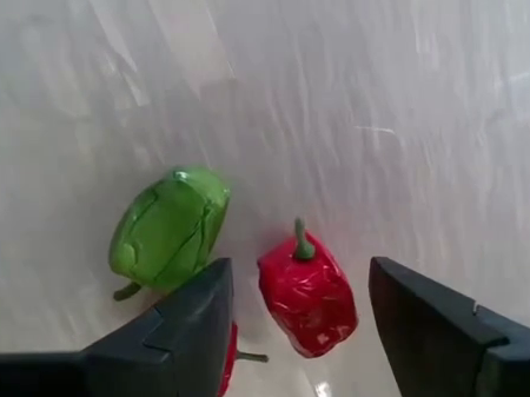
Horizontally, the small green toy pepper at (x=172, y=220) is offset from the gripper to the left.
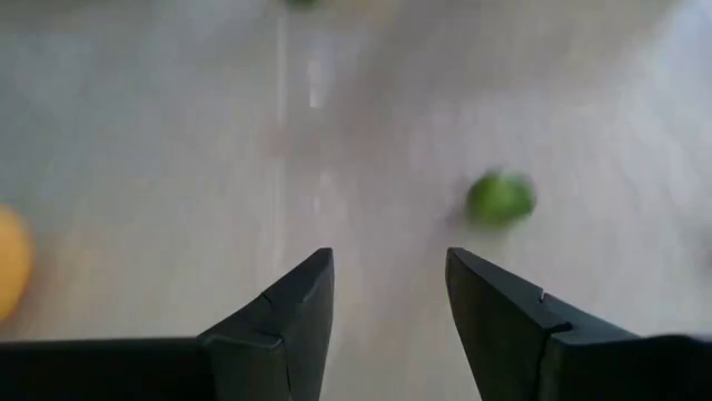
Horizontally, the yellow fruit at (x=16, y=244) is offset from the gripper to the left.
